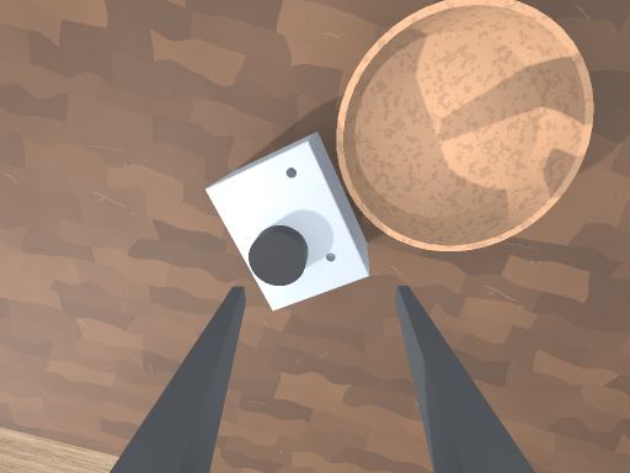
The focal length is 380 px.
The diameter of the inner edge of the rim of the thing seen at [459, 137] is 0.106 metres.
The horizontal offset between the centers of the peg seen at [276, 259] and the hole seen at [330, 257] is 0.025 metres.
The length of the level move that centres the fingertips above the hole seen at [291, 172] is 0.047 metres.
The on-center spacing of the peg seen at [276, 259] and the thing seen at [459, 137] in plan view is 0.099 metres.
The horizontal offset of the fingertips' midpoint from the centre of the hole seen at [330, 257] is 0.003 metres.
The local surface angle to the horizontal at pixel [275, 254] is 0 degrees.
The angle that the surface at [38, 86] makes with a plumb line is 90 degrees.
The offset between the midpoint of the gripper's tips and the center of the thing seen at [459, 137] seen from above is 0.084 metres.
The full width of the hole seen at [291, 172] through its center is 0.005 metres.
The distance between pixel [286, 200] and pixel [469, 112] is 0.107 metres.
